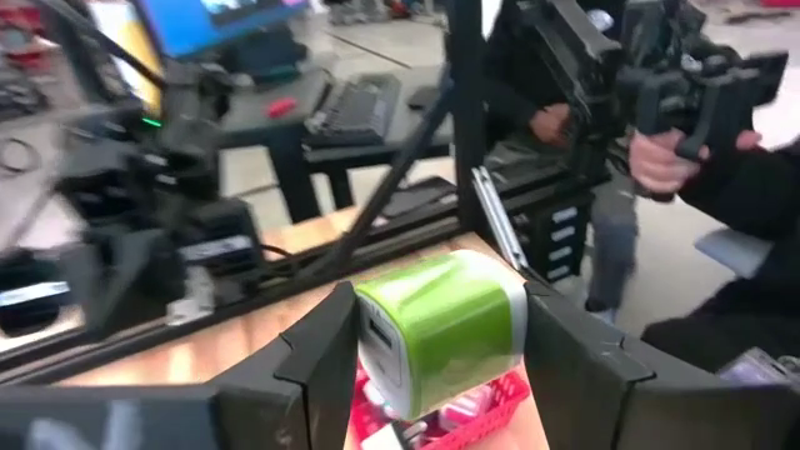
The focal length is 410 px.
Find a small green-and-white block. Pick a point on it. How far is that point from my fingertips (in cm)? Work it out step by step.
Where the fingertips would meet: at (441, 299), depth ≈ 11.0 cm
Small green-and-white block: at (439, 328), depth ≈ 8.6 cm
Forward = object depth - fingertip depth = 8.6 - 11.0 = -2.4 cm
Right of the fingertips ≈ -0.3 cm
Down from the fingertips ≈ 0.2 cm
Total distance = √(forward² + right² + down²) = √((-2.4)² + (-0.3)² + 0.2²) = 2.4 cm
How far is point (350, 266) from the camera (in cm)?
57.8
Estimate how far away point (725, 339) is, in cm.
56.8
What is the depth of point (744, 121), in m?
0.456
